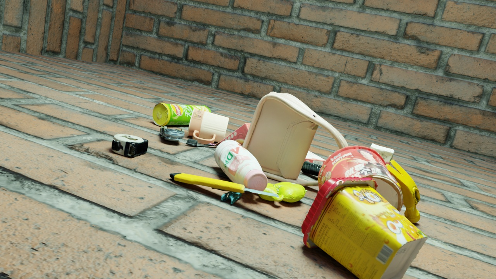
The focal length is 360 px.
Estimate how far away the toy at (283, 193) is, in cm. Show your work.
Opposite edges: (264, 190), (305, 193)
Actual size ≈ 8.0 cm
Size in pixels = √((305 - 264)² + (193 - 190)²) = 41 px
Distance from the camera = focal length × actual size / size in pixels = 360 × 8.0 / 41 = 70.2 cm
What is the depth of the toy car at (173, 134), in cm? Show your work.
Opposite edges: (159, 131), (184, 136)
Actual size ≈ 6.6 cm
Size in pixels = √((184 - 159)² + (136 - 131)²) = 25 px
Distance from the camera = focal length × actual size / size in pixels = 360 × 6.6 / 25 = 95.0 cm
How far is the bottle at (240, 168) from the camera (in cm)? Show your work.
Opposite edges: (218, 144), (264, 189)
Actual size ≈ 12.9 cm
Size in pixels = √((264 - 218)² + (189 - 144)²) = 64 px
Distance from the camera = focal length × actual size / size in pixels = 360 × 12.9 / 64 = 72.6 cm
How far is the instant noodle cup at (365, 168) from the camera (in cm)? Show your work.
Opposite edges: (318, 173), (402, 197)
Actual size ≈ 15.9 cm
Size in pixels = √((402 - 318)² + (197 - 173)²) = 87 px
Distance from the camera = focal length × actual size / size in pixels = 360 × 15.9 / 87 = 65.8 cm
